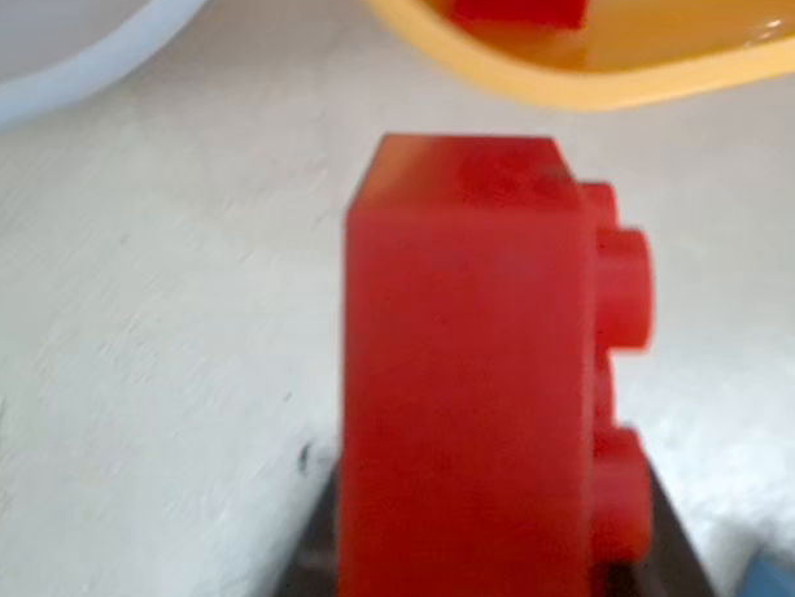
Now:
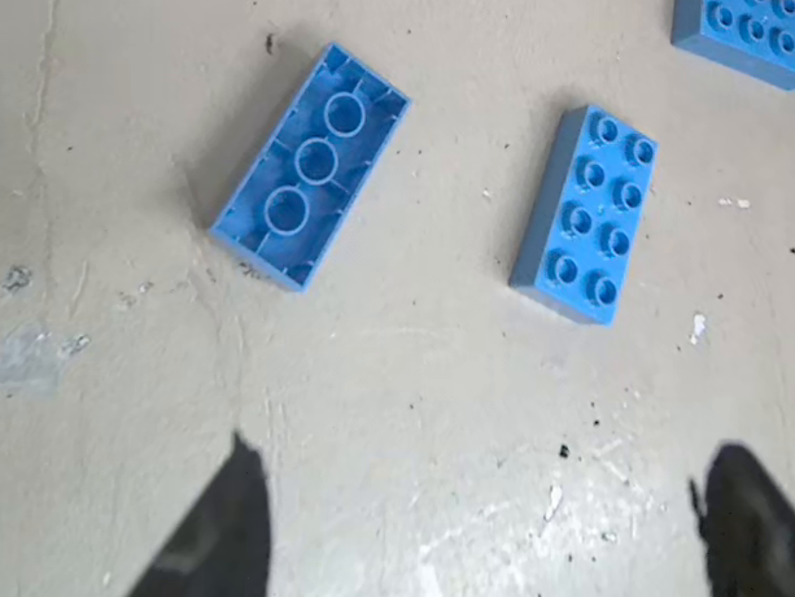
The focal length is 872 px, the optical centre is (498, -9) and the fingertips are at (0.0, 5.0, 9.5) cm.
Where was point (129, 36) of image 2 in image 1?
[101, 458]
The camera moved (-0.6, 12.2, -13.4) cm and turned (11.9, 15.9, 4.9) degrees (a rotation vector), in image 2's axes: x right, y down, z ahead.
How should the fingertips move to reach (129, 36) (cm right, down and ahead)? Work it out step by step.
Same point in image 1: (101, 458)
Lens distortion: small
Without the rotation = (101, 458) rotated by (-11.9, -15.9, -4.9) degrees = (-287, 927)
Parallax in y = 927 − 36 = 891 px
Pixels from centre = 927 − (-9) = 936 px
Depth = (focal length × move down − pixels from centre × move ahead) / parallax = (872 × 12.2 − 936 × (-13.4)) / 891 = (10638.4 − (-12542.4)) / 891 = 23180.8 / 891 = 26.0 cm
Right of the camera = (x − centre x) × depth / focal length = (129 − 498) × 26.0 / 872 = -11.0 cm
Down from the camera = (y − centre y) × depth / focal length = (36 − (-9)) × 26.0 / 872 = 1.3 cm
Offset = (right, down, depth) − fingertips = (-11.0, 1.3, 26.0) − (0.0, 5.0, 9.5) = (-11.0, -3.7, 16.5) cm
If I closed now, would that point be between the fingertips? no
